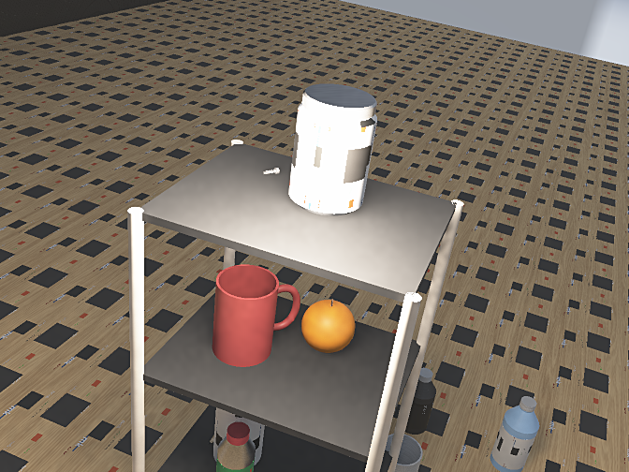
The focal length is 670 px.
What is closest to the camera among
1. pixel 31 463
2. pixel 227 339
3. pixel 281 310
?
pixel 227 339

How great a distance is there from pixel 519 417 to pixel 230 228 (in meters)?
0.835

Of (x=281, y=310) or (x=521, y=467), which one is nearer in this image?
(x=281, y=310)

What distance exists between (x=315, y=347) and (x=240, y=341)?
103 mm

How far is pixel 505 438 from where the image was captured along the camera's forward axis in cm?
130.8

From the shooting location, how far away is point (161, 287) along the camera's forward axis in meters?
1.754

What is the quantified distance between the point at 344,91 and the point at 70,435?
92.5cm

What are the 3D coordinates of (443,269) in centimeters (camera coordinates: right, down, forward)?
(16.7, 4.3, 86.9)

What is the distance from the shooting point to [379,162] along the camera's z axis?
263.9 cm

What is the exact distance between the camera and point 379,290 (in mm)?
648

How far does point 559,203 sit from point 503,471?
1430 mm

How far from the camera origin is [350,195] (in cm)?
74.7

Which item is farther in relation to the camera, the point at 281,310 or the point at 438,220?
the point at 281,310

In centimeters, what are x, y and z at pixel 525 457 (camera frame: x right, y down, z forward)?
(42.0, 44.1, 132.1)

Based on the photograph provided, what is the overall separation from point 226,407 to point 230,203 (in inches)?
9.50

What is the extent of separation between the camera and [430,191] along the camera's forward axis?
2.464 m

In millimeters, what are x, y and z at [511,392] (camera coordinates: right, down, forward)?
(460, 367, 1552)

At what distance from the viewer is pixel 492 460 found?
1.354 meters

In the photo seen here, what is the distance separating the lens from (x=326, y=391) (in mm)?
832

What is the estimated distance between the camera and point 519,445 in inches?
51.02

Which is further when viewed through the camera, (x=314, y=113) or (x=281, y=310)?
(x=281, y=310)

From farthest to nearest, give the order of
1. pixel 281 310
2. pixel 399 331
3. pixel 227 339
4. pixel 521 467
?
1. pixel 521 467
2. pixel 281 310
3. pixel 227 339
4. pixel 399 331

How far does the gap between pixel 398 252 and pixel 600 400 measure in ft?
3.626
